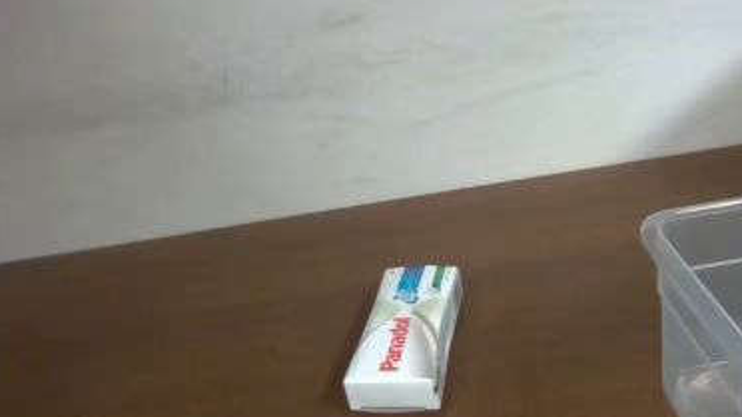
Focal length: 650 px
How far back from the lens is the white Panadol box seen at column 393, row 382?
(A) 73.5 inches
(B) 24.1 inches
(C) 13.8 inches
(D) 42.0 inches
C
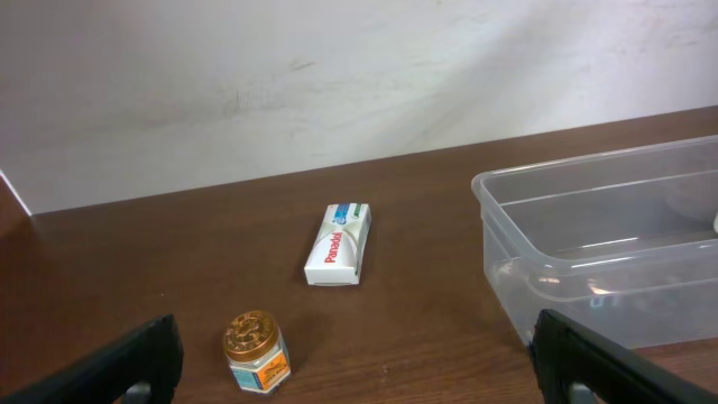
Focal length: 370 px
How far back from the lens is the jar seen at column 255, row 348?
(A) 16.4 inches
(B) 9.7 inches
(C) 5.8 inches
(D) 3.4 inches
B
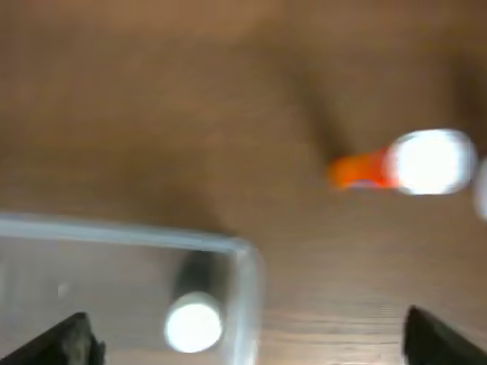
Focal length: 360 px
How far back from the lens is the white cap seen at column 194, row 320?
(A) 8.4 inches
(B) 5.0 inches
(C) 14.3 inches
A
